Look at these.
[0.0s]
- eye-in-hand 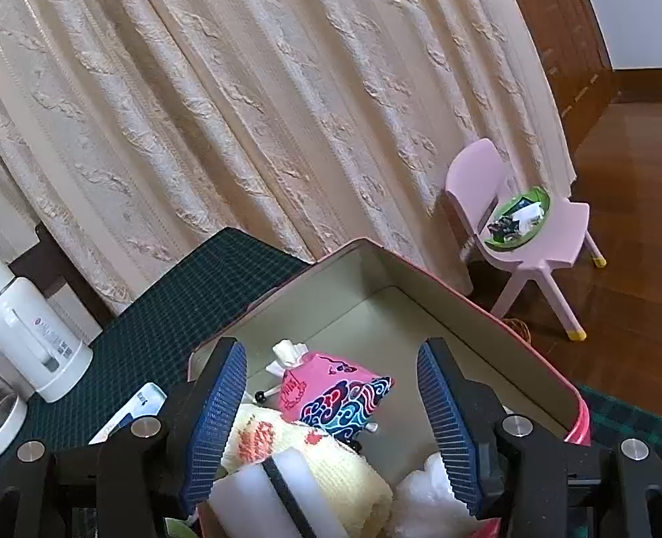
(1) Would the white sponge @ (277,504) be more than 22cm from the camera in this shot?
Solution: No
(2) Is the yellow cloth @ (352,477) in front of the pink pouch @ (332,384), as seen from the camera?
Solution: Yes
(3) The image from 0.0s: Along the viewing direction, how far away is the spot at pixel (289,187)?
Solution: ~87.4cm
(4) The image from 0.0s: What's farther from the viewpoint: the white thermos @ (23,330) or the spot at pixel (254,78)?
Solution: The spot at pixel (254,78)
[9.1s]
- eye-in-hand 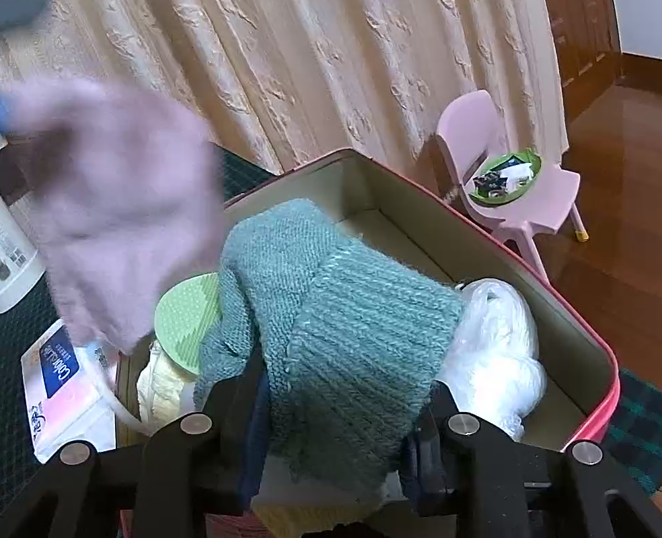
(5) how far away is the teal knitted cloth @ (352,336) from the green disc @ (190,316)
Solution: ~7.4cm
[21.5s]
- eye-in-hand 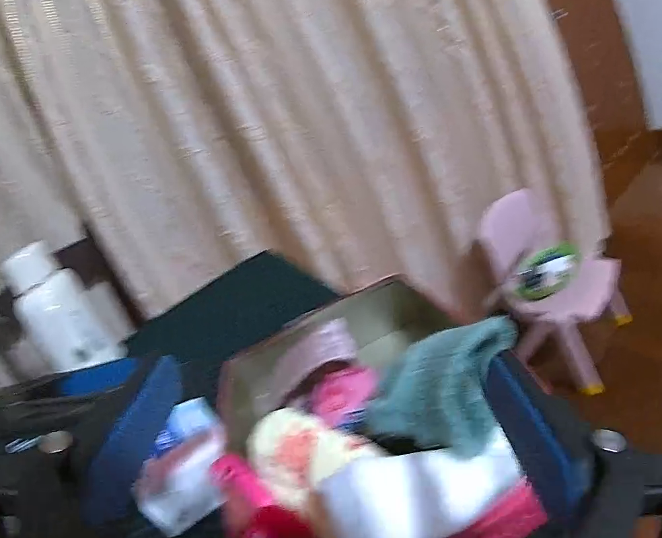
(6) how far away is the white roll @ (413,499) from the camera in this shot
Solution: ~14.6cm
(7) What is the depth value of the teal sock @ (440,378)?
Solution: ~18.0cm
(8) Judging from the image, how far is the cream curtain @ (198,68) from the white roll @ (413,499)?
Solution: ~87.1cm
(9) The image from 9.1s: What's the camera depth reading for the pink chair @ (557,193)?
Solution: ~95.5cm
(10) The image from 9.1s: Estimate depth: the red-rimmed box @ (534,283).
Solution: ~14.3cm
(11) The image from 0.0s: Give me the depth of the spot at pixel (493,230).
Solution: ~109.3cm
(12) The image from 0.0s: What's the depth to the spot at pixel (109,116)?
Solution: ~70.0cm
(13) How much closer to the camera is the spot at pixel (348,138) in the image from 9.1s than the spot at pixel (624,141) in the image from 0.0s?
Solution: 65.0cm
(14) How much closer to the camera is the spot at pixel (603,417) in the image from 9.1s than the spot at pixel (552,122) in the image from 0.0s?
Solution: 116.9cm
